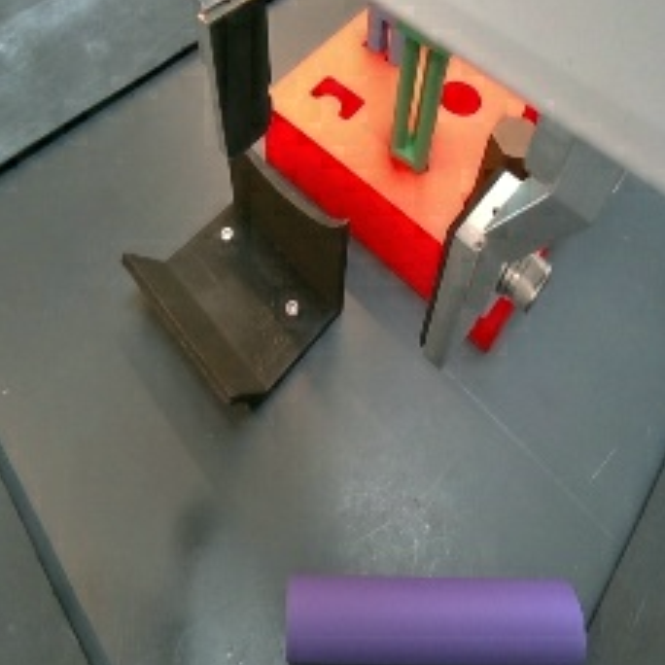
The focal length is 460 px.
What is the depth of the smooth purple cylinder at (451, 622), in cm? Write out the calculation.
Physical span ≈ 14.8 cm
Endpoints: (286, 620), (581, 625)
Span in pixels = √((581 - 286)² + (625 - 620)²) = 295 px
Distance = focal length × physical span / span in pixels = 460 × 14.8 / 295 = 23.1 cm
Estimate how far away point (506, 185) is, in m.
0.11
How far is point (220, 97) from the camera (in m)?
0.16
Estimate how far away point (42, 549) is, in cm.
27.0
